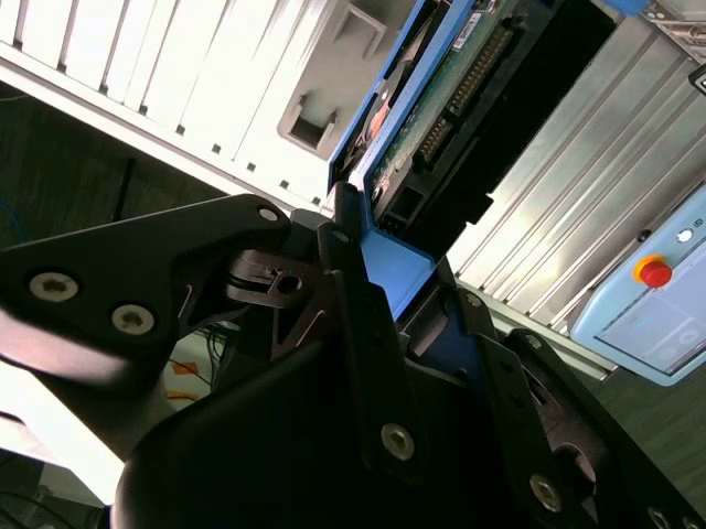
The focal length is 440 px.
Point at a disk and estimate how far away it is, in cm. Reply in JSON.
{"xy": [447, 93], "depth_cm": 13.0}
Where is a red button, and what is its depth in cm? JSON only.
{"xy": [653, 270], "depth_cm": 47.6}
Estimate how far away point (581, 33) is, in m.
0.110
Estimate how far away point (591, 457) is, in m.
0.100
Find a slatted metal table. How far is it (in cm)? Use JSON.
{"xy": [167, 56], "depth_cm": 41.6}
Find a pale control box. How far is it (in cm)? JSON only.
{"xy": [645, 324], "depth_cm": 54.4}
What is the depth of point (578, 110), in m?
0.447
